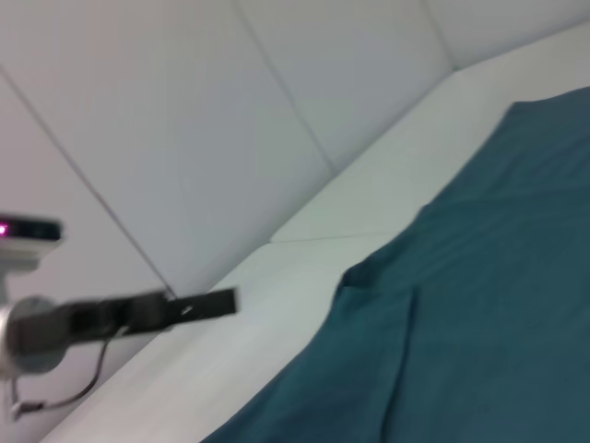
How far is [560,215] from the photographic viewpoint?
1.636 ft

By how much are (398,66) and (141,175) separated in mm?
580

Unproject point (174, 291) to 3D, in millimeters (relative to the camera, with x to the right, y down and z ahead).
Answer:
(-208, 112, 928)

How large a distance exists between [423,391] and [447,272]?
15.2 centimetres

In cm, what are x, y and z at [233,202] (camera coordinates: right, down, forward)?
(-11.7, -3.7, 97.9)

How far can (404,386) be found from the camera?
1.374ft

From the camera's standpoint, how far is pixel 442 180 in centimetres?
73.4

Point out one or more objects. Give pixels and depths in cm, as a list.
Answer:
- pale panelled wall (185, 111): 93.6 cm
- shirt (479, 305): 45.3 cm

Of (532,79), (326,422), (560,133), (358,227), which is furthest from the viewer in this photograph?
(532,79)

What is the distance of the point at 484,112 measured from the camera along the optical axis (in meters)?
0.876

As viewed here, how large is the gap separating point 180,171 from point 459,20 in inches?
25.48

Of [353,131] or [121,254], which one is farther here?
[353,131]

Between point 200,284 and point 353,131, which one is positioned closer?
point 200,284

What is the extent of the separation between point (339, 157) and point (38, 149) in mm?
532

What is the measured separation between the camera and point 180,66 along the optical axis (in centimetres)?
93.1

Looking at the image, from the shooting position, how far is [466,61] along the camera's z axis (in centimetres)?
118.8

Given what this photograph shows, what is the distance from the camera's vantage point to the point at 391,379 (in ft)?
1.420

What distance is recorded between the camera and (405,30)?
116.4 centimetres
